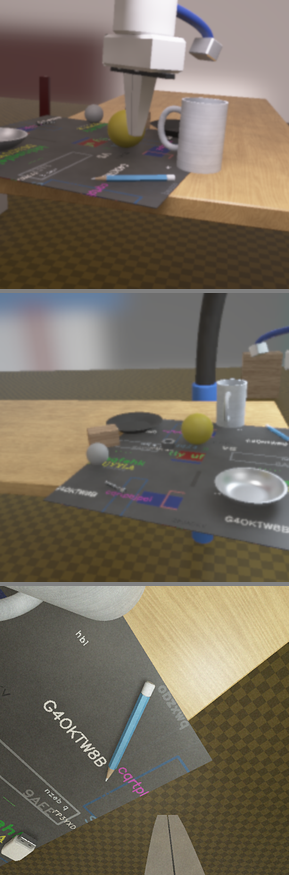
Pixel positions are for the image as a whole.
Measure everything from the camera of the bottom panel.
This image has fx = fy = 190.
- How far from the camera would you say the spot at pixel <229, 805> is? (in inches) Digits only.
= 42
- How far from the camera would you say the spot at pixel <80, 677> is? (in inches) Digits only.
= 6
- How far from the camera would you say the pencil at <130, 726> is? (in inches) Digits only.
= 7
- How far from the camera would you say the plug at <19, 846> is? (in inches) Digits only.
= 9
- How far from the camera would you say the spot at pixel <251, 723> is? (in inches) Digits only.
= 34
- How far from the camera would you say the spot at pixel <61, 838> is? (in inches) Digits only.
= 48
